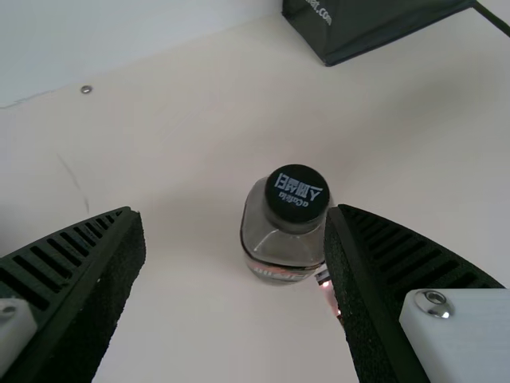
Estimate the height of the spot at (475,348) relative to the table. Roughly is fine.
Approx. 27 centimetres.

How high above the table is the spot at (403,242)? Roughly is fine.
Approx. 24 centimetres.

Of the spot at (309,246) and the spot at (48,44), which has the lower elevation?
The spot at (48,44).

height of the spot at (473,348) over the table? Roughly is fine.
Approx. 27 centimetres.

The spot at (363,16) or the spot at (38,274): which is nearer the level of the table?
The spot at (363,16).

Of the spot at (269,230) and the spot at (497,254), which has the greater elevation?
The spot at (269,230).

